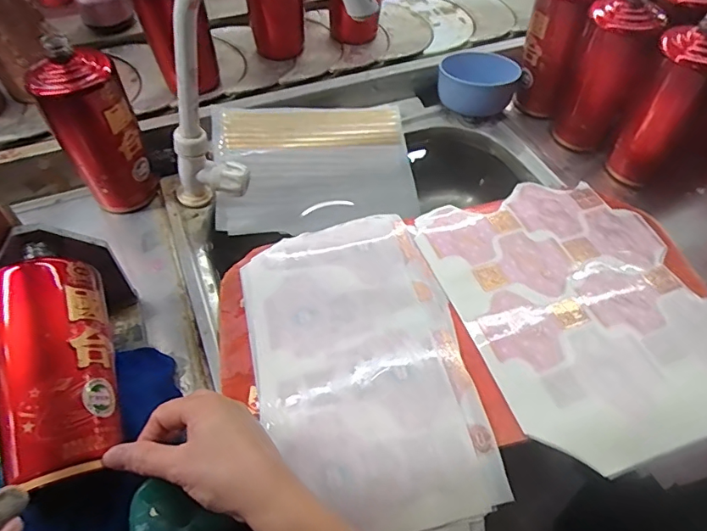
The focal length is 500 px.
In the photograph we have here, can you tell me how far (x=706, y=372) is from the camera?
46.6 cm

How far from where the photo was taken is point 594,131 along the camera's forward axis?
64.7cm

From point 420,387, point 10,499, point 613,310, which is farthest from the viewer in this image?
point 613,310

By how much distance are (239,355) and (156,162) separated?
0.917 feet

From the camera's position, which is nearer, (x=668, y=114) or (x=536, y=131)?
(x=668, y=114)

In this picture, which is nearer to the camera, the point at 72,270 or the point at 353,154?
the point at 72,270

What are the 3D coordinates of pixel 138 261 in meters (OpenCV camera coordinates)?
(-0.234, -0.004, 0.547)

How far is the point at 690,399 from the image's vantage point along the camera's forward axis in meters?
0.448

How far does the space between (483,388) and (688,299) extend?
0.244 metres

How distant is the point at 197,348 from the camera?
1.598 feet

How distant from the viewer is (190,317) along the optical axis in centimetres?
51.2

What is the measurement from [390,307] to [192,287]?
213 mm

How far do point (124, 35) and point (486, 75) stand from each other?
20.65 inches

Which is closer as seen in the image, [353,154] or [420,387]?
[420,387]

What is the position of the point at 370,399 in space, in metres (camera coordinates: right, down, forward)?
(0.015, 0.119, 0.444)

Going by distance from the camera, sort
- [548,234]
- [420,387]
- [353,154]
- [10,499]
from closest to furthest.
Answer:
[10,499], [420,387], [548,234], [353,154]

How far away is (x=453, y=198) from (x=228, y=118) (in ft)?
1.074

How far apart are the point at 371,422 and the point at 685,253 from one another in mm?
418

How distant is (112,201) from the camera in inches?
22.50

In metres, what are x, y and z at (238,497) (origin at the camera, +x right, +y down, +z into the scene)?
(-0.071, 0.144, 0.312)

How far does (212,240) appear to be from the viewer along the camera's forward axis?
1.932 ft

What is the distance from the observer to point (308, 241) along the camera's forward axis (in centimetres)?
57.3

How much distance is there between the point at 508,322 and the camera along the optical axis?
0.502 meters
